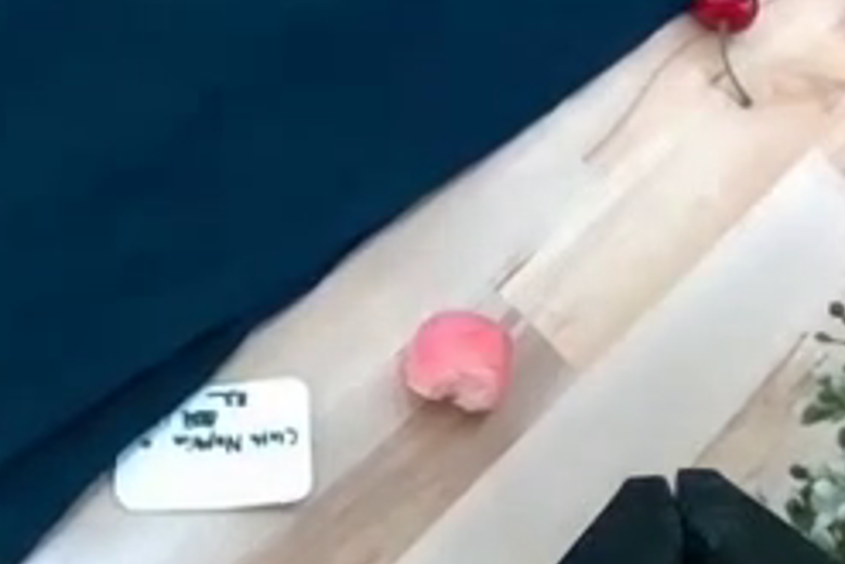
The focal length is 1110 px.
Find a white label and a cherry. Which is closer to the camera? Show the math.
White label: pixel (224, 456), depth ≈ 29.4 cm
Cherry: pixel (726, 5), depth ≈ 42.8 cm
Compare the depths: 29.4 < 42.8
Closer to the camera: white label
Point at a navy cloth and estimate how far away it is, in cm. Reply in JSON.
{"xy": [32, 176], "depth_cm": 30.3}
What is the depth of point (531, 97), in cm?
38.4
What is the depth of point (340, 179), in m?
0.340
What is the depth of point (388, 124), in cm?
35.6
